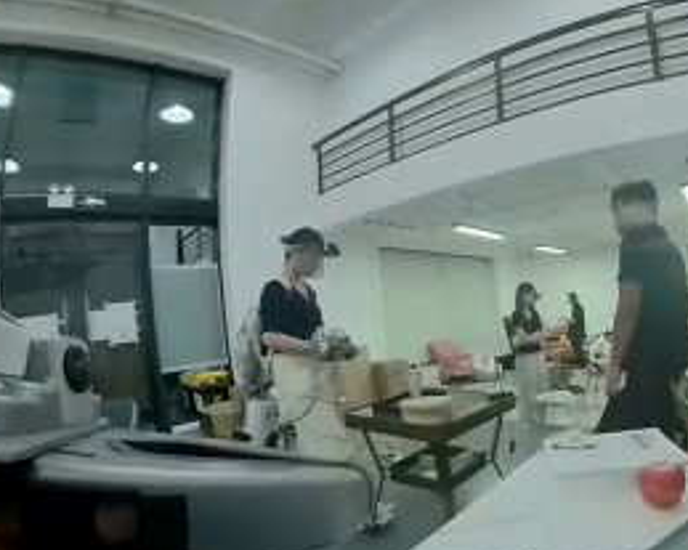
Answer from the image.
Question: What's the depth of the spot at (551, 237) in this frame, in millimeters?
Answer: 6345 millimeters

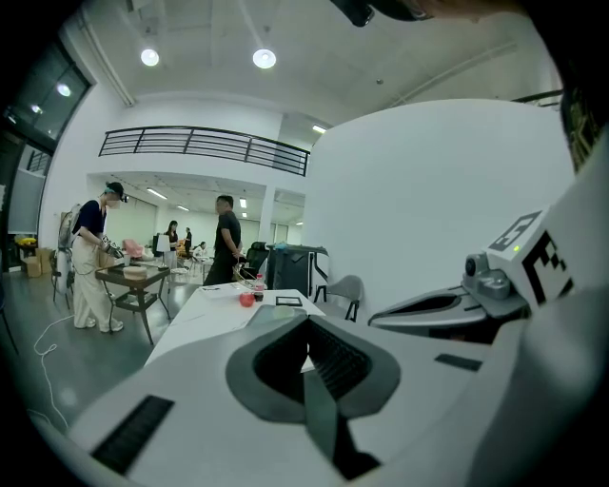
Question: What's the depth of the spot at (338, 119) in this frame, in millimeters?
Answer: 3208 millimeters

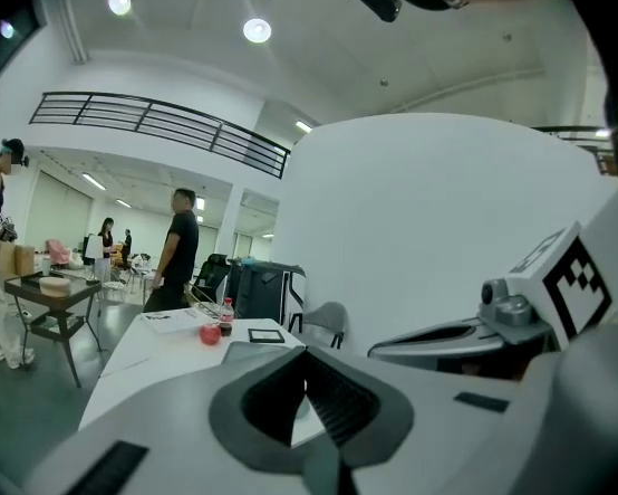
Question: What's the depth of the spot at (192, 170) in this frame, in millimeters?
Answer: 2423 millimeters

